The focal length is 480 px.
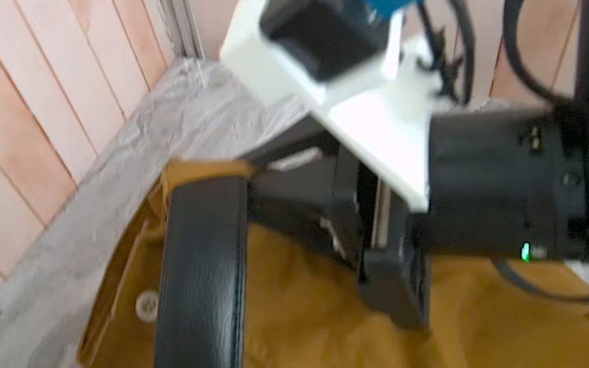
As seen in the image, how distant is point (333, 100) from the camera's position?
14.0cm

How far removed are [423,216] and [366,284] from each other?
0.107 feet

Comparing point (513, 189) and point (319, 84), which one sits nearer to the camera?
point (319, 84)

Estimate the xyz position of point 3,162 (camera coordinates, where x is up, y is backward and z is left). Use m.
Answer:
(0.021, -0.460, 0.304)

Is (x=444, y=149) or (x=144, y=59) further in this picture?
(x=144, y=59)

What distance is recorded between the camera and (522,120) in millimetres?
186

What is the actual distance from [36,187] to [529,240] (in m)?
0.49

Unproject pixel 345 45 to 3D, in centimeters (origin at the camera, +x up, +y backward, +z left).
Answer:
(3.5, -12.8, -1.3)

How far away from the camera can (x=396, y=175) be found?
16.7 centimetres

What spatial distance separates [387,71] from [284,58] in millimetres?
28

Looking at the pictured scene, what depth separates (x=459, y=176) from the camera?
18.2 centimetres

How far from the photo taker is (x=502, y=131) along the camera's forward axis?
0.605ft

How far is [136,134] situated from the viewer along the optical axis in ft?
2.03

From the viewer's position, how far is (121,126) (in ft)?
2.04

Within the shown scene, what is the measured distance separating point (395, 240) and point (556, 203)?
54 mm

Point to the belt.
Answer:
[202, 298]

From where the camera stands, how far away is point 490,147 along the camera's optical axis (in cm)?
18.2

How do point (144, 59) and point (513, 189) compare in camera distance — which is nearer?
point (513, 189)
